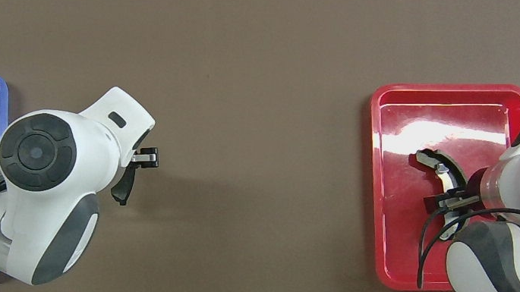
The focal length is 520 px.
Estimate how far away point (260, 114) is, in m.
0.877
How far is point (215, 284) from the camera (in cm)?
84.1
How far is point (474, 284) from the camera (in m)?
0.545
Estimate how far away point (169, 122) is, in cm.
87.6
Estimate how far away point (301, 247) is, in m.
0.845
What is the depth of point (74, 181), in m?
0.472
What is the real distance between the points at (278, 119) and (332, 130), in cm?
9.2
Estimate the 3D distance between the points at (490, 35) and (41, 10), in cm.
76.9
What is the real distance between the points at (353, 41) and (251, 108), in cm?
21.0
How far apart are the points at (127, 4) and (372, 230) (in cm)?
56.2
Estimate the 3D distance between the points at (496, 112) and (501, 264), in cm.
44.8
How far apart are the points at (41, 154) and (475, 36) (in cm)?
77.6
